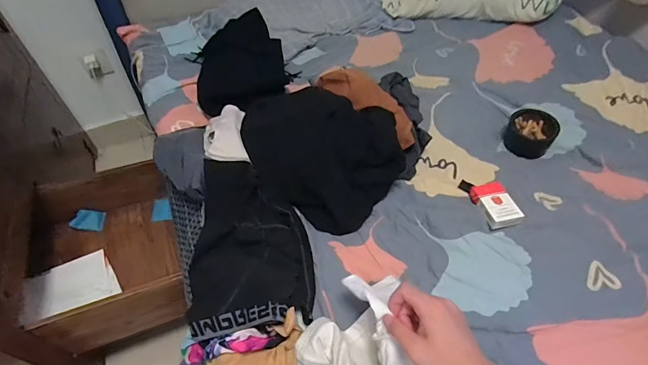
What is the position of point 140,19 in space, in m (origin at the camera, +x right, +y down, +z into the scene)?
(-0.546, -0.485, 1.119)

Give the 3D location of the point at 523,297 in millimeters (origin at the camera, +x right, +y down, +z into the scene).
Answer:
(327, 188, 617)

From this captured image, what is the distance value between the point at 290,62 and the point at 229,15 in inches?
9.95

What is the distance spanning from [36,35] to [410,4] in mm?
1219

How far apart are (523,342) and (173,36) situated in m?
1.135

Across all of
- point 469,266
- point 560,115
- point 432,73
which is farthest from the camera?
point 432,73

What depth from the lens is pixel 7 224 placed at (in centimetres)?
78.8

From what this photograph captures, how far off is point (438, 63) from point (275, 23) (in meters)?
0.481

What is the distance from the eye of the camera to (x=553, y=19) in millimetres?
1102

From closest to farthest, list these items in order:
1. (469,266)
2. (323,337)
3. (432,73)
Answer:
(323,337)
(469,266)
(432,73)

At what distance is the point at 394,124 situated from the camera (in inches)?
28.69

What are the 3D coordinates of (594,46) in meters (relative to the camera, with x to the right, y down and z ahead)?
(0.754, -0.381, 1.052)

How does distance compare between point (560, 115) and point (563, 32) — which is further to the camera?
point (563, 32)

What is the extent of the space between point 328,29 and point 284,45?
0.589 feet

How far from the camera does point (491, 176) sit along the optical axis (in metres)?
0.804

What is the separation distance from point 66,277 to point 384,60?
1027 mm

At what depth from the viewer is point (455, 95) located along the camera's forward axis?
0.949 metres

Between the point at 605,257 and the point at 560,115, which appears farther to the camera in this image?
the point at 560,115

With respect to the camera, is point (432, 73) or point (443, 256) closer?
point (443, 256)

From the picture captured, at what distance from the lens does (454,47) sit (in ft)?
3.637

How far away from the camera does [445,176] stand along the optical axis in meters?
0.806

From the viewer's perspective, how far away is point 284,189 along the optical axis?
0.714m

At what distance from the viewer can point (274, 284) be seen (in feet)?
1.940
